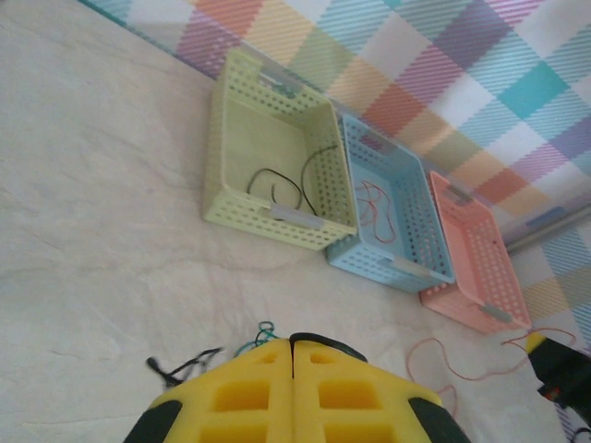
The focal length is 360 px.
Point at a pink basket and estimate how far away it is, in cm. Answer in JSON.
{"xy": [483, 269], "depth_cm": 77.7}
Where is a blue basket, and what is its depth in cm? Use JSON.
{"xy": [401, 237], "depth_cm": 70.4}
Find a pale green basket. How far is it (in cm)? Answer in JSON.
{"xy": [265, 125], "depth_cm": 64.5}
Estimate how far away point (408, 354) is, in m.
0.554
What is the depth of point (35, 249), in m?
0.341
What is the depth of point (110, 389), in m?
0.319
